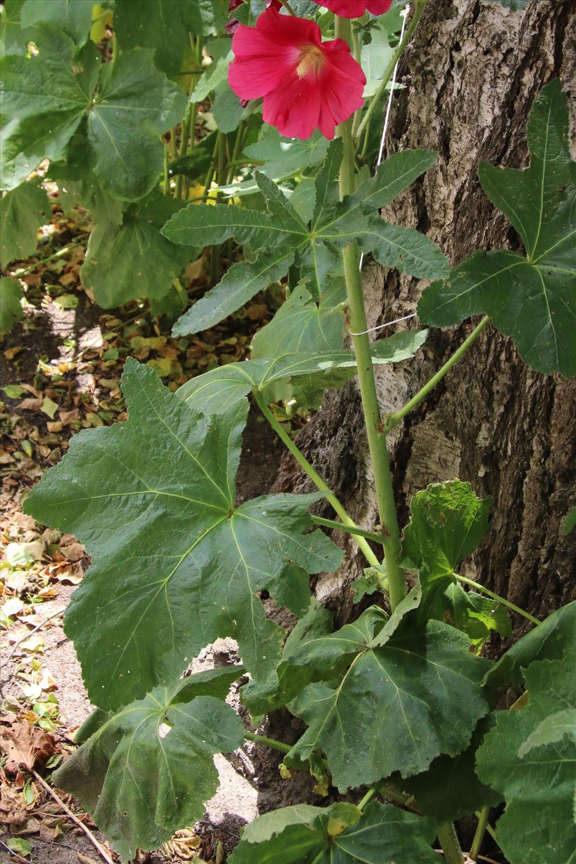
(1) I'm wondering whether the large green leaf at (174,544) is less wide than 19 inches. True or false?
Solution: true
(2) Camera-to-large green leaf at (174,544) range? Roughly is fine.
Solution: I'd estimate 35 inches.
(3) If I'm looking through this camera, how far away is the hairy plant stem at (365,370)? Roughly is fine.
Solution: Looks like 36 inches.
